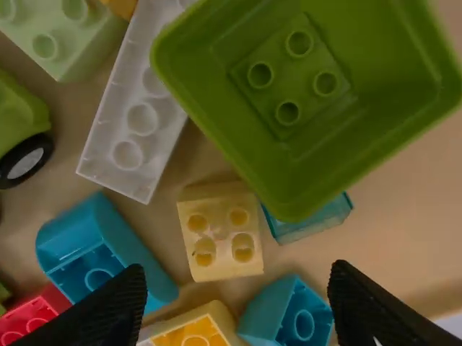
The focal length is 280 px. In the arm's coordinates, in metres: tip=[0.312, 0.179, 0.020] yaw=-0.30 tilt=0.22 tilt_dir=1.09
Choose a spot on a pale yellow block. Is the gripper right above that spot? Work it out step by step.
Pale yellow block: pixel (221, 241)
Spot straight below the gripper: (236, 242)
Error right in the picture ~ -0.006 m
Error up in the picture ~ 0.000 m
Picture right, in the arm's axes = (cos(yaw), sin(yaw)) = (cos(-0.30), sin(-0.30)) = (0.955, -0.296)
Picture up, in the arm's axes = (-sin(yaw), cos(yaw)) = (0.296, 0.955)
Move = error right * picture right + error up * picture up = -0.006 * (0.955, -0.296) + 0.000 * (0.296, 0.955) = (-0.006, 0.002) m
Target = tip + move = (0.312, 0.179) + (-0.006, 0.002) = (0.306, 0.181) m
Distance to move = sqrt((-0.006)**2 + 0.002**2) = 0.006 m
Lined up (within 0.02 m)? 0.006 < 0.02, so yes
